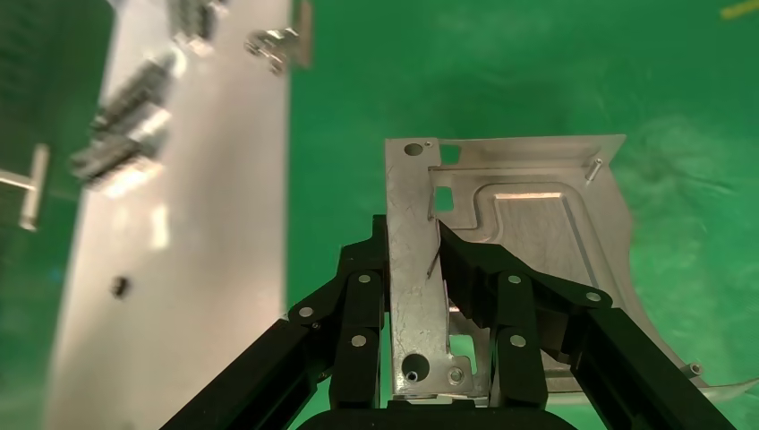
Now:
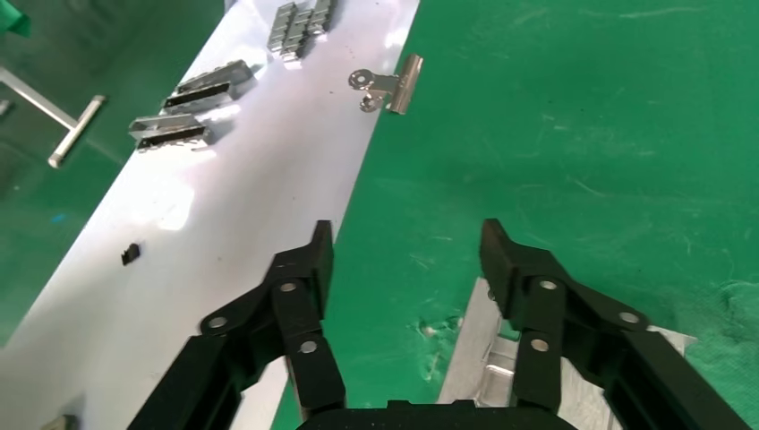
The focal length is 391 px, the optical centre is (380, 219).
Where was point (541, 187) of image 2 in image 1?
[455, 93]
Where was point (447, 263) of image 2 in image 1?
hidden
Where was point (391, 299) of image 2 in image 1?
hidden
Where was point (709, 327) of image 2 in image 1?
[633, 173]
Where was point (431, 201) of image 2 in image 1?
[360, 142]
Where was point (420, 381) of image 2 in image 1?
hidden
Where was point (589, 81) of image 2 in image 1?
out of view
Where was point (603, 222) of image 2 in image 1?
[520, 107]
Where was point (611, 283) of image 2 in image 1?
hidden
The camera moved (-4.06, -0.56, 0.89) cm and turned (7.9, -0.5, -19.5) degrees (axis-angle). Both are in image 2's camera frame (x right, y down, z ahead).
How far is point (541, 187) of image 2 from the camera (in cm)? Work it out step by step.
In image 1: (455, 93)
Lens distortion: small
Without the rotation = (455, 93) rotated by (-7.9, 0.5, 19.5) degrees = (484, 181)
Parallax in x = 484 - 541 = -57 px
Pixels from centre = 484 - 380 = 104 px
Depth = (focal length * move right - pixels from centre * move ahead) / parallax = (391 * (-4.06) - 104 * 0.89) / (-57) = (-1587.46 - 92.56) / (-57) = -1680.02 / (-57) = 29.5 cm
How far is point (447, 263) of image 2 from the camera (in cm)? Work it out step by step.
In image 1: hidden, so can't triangulate
Estimated depth: about 28.9 cm
